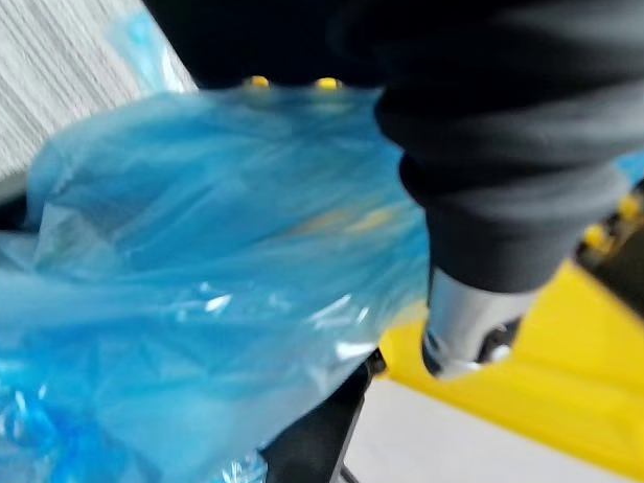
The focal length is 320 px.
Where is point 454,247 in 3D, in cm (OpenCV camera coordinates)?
(4.1, 0.2, 9.7)

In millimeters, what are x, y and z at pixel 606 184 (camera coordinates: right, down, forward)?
(93, -18, 100)

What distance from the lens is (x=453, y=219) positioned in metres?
0.094

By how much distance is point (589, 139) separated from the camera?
3.71 inches

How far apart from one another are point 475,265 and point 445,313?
0.035m

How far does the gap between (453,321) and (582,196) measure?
64 mm

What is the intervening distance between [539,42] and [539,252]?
63mm

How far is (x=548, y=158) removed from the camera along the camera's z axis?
91mm

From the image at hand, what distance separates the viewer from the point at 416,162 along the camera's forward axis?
0.327 ft

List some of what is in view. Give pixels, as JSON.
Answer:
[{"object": "bag", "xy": [201, 251]}]

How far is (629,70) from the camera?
86mm

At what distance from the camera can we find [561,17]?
81 millimetres

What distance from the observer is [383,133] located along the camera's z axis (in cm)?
11.8

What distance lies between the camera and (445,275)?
108 millimetres
